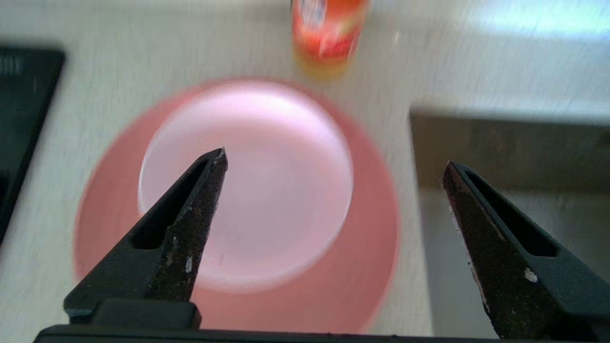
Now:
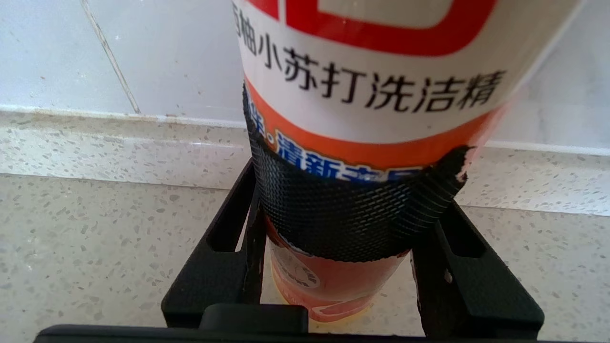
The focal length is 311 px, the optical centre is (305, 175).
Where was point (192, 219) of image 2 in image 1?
[241, 34]
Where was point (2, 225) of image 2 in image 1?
[119, 37]
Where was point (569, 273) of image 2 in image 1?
[477, 67]
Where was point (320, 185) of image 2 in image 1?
moved
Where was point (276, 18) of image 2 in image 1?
out of view
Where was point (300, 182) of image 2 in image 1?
moved
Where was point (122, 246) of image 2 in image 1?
[201, 49]
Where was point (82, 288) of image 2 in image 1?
[184, 70]
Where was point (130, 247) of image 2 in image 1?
[206, 49]
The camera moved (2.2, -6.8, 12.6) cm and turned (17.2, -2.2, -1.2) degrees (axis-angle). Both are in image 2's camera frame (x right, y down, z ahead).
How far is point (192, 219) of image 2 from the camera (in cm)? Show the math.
Same point in image 1: (241, 34)
Lens distortion: small
With the camera's turn undone = (241, 34) rotated by (-17.2, 2.2, 1.2) degrees = (260, 135)
Shift in y = 135 - 219 = -84 px
Pixels from centre = 135 - 175 = -40 px
Depth = (focal length × move down - pixels from centre × move ahead) / shift = (311 × (-6.8) - (-40) × 12.6) / (-84) = (-2114.8 - (-504)) / (-84) = -1610.8 / (-84) = 19.2 cm
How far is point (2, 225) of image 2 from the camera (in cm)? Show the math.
Same point in image 1: (119, 37)
Lens distortion: small
With the camera's turn undone = (119, 37) rotated by (-17.2, 2.2, 1.2) degrees = (151, 137)
Shift in x = 151 - 2 = 149 px
Pixels from centre = 151 - 305 = -154 px
Depth = (focal length × move right - pixels from centre × move ahead) / shift = (311 × 2.2 - (-154) × 12.6) / 149 = (684.2 - (-1940.4)) / 149 = 2624.6 / 149 = 17.6 cm
